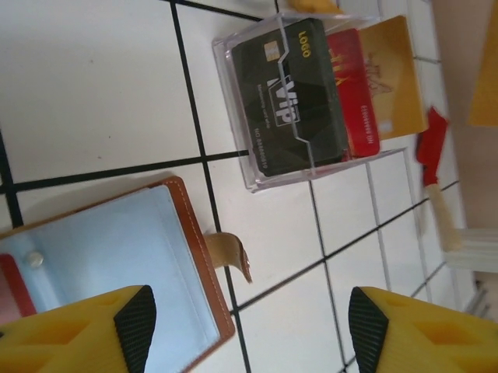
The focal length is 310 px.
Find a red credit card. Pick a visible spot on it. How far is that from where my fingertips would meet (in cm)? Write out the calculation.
Where the fingertips would meet: pixel (252, 300), depth ≈ 9.4 cm
Red credit card: pixel (346, 54), depth ≈ 21.0 cm
Ahead = object depth - fingertip depth = 21.0 - 9.4 = 11.6 cm
Right of the fingertips ≈ 6.6 cm
Down from the fingertips ≈ -12.6 cm
Straight-line distance = √(ahead² + right² + down²) = √(11.6² + 6.6² + (-12.6)²) = 18.4 cm
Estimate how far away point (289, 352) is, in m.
0.228
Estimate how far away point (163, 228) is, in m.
0.161
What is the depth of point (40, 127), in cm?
13.8
